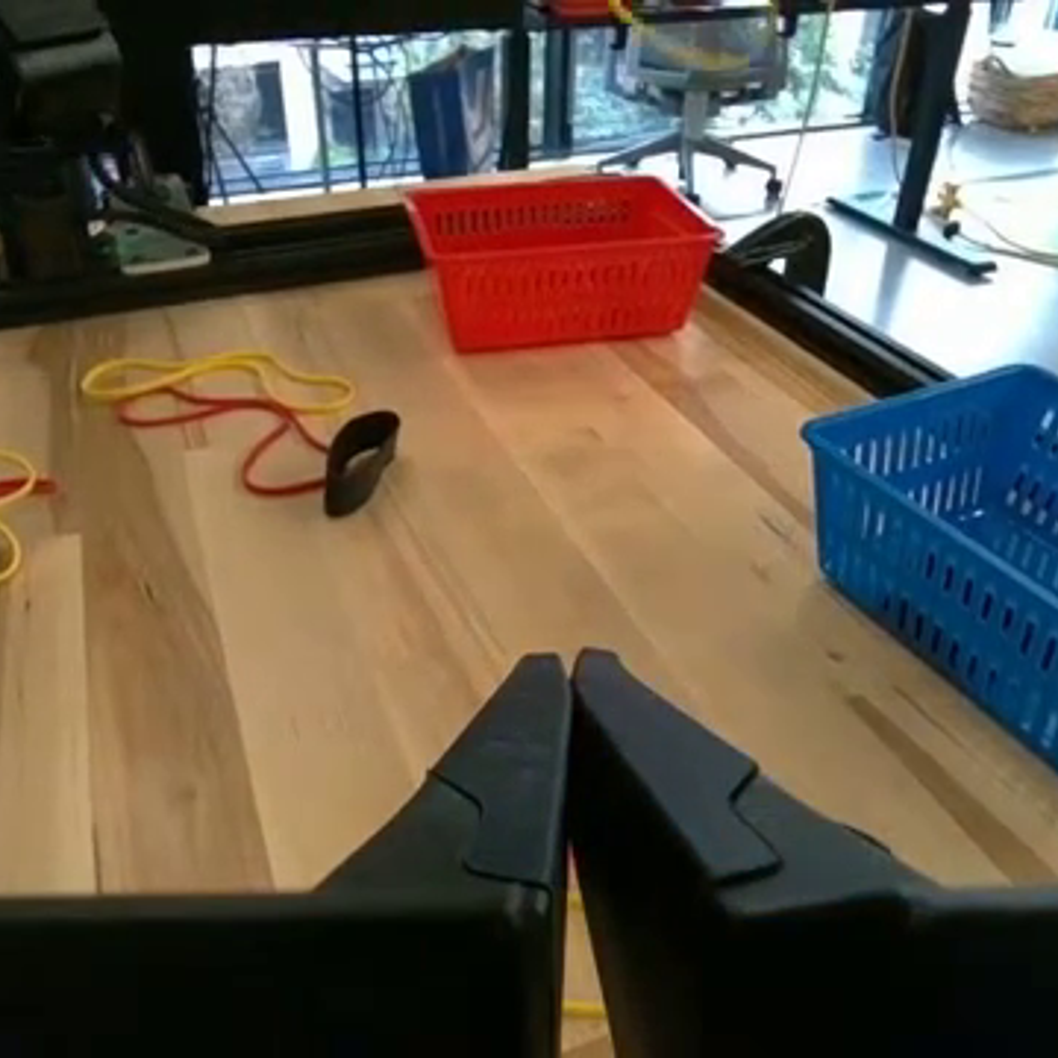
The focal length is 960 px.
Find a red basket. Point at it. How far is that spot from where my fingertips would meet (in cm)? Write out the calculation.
Where the fingertips would meet: pixel (578, 695), depth ≈ 10.9 cm
Red basket: pixel (568, 260), depth ≈ 47.3 cm
Ahead = object depth − fingertip depth = 47.3 − 10.9 = 36.4 cm
Right of the fingertips ≈ 3.1 cm
Down from the fingertips ≈ -15.4 cm
Total distance = √(ahead² + right² + down²) = √(36.4² + 3.1² + (-15.4)²) = 39.6 cm
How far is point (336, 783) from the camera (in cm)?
27.2
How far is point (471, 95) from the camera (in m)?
3.119
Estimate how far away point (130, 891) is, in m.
0.243
